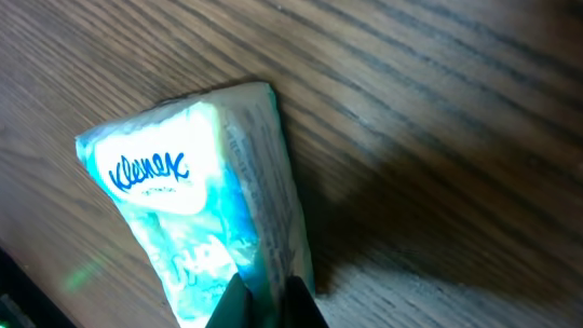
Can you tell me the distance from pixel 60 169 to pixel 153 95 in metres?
0.102

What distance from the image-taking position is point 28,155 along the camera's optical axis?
0.628 feet

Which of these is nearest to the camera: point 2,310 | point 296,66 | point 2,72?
point 296,66

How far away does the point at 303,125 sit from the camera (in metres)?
0.086

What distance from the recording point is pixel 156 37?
9.9 centimetres

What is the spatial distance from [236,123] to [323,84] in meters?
0.022

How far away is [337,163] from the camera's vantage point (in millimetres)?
86

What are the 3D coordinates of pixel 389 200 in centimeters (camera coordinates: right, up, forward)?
(2.3, -0.8, 8.3)

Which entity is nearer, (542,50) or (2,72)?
(542,50)

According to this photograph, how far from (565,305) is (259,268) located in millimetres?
62

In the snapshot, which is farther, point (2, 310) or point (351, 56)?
point (2, 310)

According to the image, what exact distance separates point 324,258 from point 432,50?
0.207ft

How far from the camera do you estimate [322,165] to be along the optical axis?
8.8 centimetres

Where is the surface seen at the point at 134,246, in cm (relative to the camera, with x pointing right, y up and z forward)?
(-7.6, -4.0, 16.7)

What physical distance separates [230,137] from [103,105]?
0.086 meters

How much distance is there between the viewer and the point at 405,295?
0.092 metres

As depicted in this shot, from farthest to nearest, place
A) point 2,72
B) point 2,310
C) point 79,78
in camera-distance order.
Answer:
point 2,310 → point 2,72 → point 79,78

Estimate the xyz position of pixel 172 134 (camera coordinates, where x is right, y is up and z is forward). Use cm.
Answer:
(-2.5, 0.6, 7.2)

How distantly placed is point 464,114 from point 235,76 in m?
0.054

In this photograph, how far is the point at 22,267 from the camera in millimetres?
319

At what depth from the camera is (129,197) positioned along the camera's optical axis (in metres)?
0.086

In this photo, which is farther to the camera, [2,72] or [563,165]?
[2,72]

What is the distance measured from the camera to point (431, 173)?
7.5 cm
